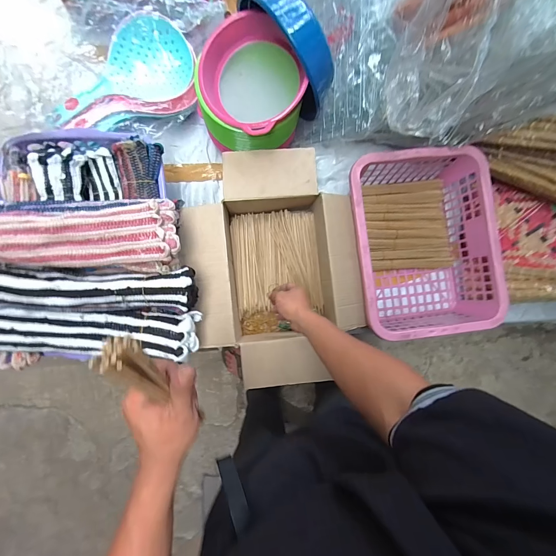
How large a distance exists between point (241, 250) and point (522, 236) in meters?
0.642

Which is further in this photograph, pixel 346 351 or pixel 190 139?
pixel 190 139

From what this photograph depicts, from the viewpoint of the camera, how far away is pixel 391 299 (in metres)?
0.790

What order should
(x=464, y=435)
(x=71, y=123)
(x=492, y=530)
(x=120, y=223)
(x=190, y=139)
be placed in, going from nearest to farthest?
(x=492, y=530)
(x=464, y=435)
(x=120, y=223)
(x=71, y=123)
(x=190, y=139)

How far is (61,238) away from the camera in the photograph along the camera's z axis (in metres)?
0.480

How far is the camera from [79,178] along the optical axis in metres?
0.612

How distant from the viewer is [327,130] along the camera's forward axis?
2.312 ft

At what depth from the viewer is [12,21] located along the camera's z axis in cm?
108.9

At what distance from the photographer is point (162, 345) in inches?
21.32

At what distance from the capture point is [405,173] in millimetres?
740

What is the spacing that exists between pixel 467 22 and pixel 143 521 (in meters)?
0.798

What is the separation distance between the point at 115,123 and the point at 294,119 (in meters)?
0.388

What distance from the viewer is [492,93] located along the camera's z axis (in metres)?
0.573

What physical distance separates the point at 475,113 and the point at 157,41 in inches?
26.64

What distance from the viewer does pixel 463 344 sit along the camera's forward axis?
121.1cm

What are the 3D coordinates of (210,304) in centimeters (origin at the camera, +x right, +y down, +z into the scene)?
(-13.9, 5.6, 62.6)

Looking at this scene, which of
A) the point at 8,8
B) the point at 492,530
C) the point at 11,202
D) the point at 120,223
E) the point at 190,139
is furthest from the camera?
the point at 8,8

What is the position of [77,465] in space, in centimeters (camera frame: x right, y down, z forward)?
(-77.3, 72.2, 116.7)

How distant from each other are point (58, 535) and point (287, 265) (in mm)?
1378

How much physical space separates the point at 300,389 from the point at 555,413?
3.366ft

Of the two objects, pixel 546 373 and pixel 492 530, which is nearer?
pixel 492 530

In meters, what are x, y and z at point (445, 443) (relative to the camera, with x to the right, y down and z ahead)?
(0.138, 0.137, 0.250)

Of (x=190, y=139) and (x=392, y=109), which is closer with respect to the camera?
(x=392, y=109)
